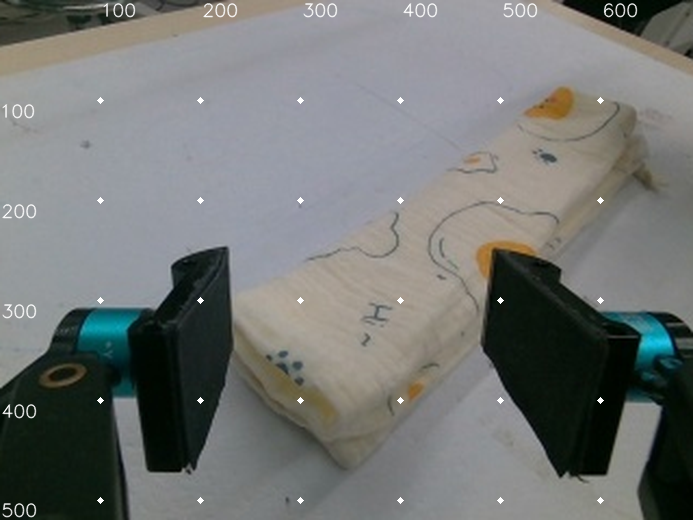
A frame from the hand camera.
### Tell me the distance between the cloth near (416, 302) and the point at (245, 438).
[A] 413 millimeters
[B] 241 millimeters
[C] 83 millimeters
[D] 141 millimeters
[C]

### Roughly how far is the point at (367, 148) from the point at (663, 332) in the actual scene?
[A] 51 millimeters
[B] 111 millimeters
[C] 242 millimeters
[C]

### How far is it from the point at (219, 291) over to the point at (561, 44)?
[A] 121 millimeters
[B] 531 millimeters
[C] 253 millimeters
[B]

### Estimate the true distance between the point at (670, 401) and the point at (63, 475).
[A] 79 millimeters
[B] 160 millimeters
[A]

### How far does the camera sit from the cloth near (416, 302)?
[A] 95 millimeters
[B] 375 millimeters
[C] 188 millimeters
[C]

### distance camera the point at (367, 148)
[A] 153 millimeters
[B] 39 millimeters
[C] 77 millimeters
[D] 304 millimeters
[D]

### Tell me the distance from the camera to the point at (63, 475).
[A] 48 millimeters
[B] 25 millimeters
[A]

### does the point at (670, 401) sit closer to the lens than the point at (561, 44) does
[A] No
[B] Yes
[B]

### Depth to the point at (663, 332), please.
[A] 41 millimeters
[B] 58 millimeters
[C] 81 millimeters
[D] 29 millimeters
[C]

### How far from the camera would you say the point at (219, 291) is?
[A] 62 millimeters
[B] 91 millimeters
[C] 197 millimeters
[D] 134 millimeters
[B]

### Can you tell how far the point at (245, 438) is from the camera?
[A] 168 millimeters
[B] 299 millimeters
[A]

